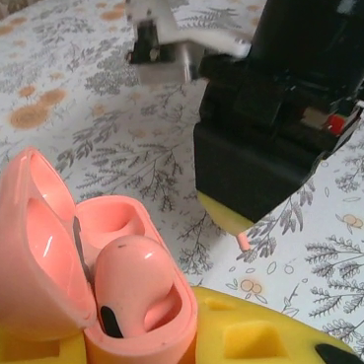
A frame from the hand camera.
Q1. How far do you reckon the point at [93, 208] is from the coral charging case at [141, 341] (centimeters)? No need to be exact.
A1. 5

Q2. How far do you reckon the point at [341, 249] is from the point at [262, 98] (centimeters)? No need to be exact.
A2. 17

Q3. How far do you reckon the point at [182, 135] is from the point at [301, 97] (centimeters)? No need to be exact.
A3. 22

Q4. How far do you reckon the point at [331, 249] is from the point at [221, 323] (centimeters)? No need to be exact.
A4. 24

Q5. Distance from camera: which is greater, the coral charging case at [141, 341] or the point at [341, 249]?
A5. point at [341, 249]

Q6. Please report the distance between the lens and the point at [221, 323]. Measure in centimeters. No need to be exact.
A6. 7

Q7. Range to the point at [331, 249] (centimeters)? No need to be exact.
A7. 29

